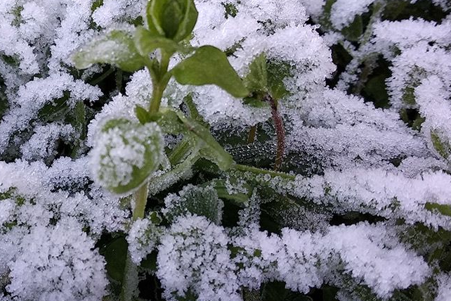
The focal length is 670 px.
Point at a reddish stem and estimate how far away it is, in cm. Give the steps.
Position in the image: (278, 131)
Endpoints: (272, 96), (278, 170)
Size in the image = sqrt((278 - 272)^2 + (170 - 96)^2) = 74 px
Actual size ≈ 1.4 cm
Depth = focal length * actual size / size in the image = 670 * 1.4 / 74 = 12.7 cm
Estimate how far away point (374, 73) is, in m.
0.155
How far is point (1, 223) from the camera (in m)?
0.115
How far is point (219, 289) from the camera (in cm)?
11.4
